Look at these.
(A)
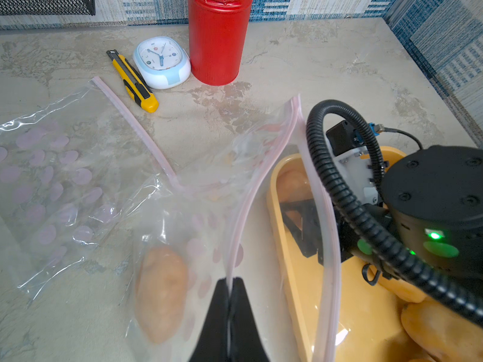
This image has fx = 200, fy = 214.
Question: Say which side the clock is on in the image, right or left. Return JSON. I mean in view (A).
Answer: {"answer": "left"}

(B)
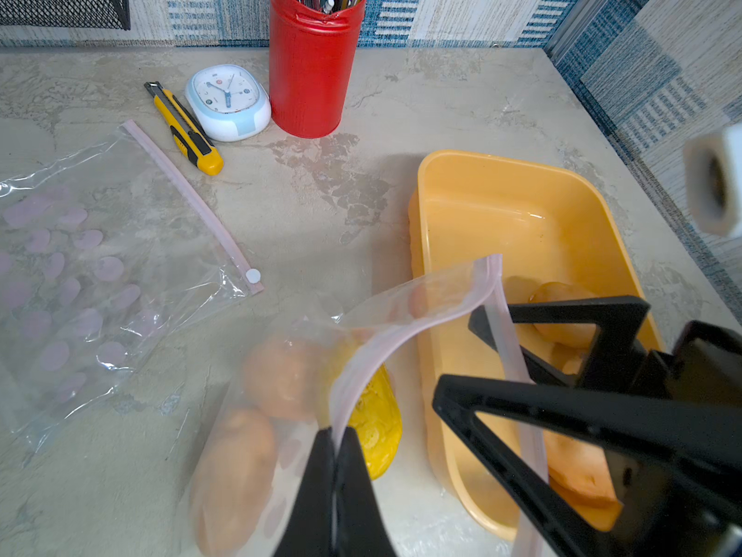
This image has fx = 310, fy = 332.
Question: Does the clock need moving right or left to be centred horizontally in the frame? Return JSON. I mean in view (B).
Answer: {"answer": "right"}

